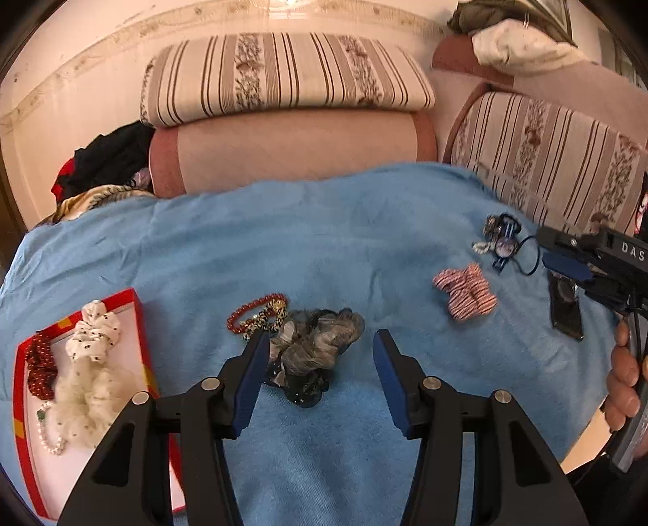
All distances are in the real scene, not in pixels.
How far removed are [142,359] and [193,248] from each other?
0.203 meters

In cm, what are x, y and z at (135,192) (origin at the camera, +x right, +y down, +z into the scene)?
(-46.9, -19.6, 47.2)

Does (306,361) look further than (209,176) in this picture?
No

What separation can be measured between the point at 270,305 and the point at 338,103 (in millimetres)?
478

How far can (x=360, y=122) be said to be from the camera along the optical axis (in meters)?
0.545

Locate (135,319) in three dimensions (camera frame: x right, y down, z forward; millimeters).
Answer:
(-206, 54, 215)

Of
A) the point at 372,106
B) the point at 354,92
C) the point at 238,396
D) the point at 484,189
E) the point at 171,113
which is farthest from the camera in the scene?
the point at 484,189

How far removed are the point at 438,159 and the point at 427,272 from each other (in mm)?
537

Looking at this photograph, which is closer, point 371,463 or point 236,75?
point 371,463

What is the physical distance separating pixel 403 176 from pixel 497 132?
317 mm

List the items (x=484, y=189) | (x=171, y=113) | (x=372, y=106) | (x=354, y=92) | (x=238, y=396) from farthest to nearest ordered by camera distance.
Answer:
1. (x=484, y=189)
2. (x=372, y=106)
3. (x=354, y=92)
4. (x=171, y=113)
5. (x=238, y=396)

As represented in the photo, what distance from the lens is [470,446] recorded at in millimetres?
155

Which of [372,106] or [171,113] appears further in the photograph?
[372,106]

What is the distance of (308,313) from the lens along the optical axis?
0.768ft

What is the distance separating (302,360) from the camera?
0.549 feet

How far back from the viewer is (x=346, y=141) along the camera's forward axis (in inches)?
21.98

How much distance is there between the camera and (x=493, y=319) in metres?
0.262

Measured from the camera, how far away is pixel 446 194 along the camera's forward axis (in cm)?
50.8

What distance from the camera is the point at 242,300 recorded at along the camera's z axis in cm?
28.5

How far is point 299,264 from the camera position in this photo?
0.326m

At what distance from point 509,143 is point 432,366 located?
0.610 metres

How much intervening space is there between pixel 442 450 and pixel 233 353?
230mm

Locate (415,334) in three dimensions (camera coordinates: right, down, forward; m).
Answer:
(0.103, 0.070, 0.256)
